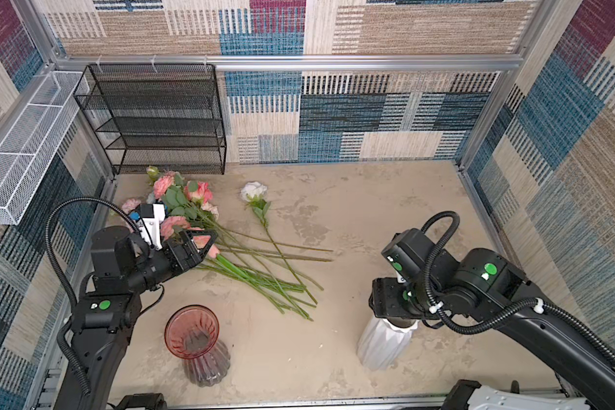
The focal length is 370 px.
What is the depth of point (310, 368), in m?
0.831
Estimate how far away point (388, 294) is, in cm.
62.2
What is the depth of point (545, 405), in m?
0.533
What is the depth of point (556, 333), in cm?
42.6
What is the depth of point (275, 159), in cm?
126.6
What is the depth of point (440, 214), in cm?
62.4
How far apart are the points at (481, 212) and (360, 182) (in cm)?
38.5
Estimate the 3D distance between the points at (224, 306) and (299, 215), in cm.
34.8
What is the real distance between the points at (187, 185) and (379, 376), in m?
0.684
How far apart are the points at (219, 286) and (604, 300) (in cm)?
83.8
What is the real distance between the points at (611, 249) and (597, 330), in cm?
17.8
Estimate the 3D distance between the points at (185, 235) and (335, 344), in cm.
45.4
